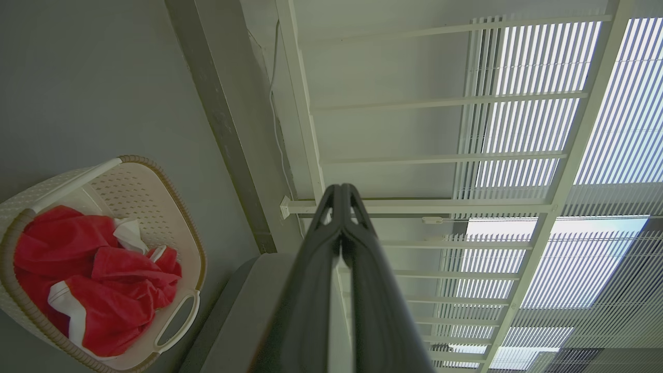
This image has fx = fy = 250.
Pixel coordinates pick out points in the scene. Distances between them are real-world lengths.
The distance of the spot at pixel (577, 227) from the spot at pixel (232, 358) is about 132.0cm.
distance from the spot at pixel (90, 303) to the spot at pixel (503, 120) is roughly 101.3cm
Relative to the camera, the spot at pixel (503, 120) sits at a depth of 75.7cm.
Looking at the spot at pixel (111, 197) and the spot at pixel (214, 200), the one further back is the spot at pixel (214, 200).
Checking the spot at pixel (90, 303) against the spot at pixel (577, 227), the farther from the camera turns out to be the spot at pixel (577, 227).
